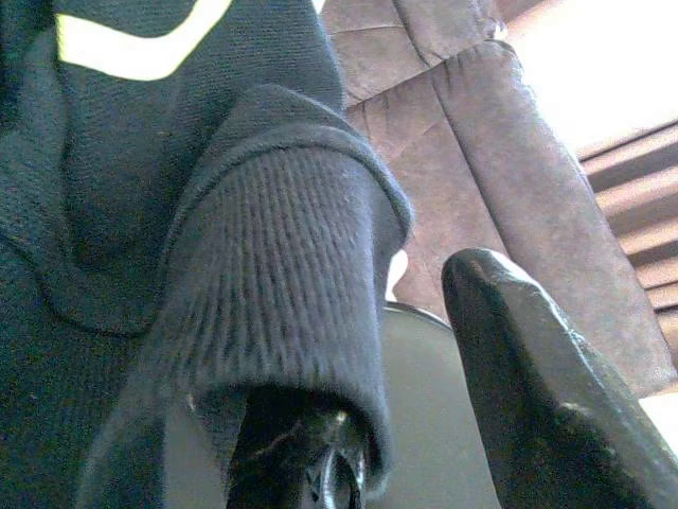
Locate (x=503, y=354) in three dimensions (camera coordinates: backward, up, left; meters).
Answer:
(-0.067, -0.017, -0.026)

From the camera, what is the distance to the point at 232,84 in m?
0.102

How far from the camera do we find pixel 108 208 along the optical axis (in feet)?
0.287

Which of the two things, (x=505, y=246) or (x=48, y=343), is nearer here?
(x=48, y=343)

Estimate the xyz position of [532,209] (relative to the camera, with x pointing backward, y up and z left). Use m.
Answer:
(-0.900, 0.083, -0.407)

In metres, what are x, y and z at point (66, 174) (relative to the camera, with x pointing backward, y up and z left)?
(-0.082, 0.014, 0.052)

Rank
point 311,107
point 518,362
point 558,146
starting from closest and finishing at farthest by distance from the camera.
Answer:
point 518,362 < point 311,107 < point 558,146

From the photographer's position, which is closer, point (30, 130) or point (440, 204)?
point (30, 130)

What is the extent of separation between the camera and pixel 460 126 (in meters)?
0.893

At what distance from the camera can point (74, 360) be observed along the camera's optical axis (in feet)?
0.268

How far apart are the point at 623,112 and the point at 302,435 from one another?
120.8 cm

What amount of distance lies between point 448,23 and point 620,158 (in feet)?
1.768

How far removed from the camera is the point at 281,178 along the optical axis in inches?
2.66

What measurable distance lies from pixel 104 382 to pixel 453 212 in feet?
2.862

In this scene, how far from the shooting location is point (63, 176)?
0.082m

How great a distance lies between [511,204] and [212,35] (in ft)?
2.935

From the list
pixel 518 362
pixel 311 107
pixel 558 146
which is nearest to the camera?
pixel 518 362

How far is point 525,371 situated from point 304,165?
4.6 centimetres

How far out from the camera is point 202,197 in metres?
0.072

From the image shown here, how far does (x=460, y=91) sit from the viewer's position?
2.909 feet

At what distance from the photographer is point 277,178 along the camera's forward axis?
68 mm

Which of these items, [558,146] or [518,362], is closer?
[518,362]

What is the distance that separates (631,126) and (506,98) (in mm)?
364
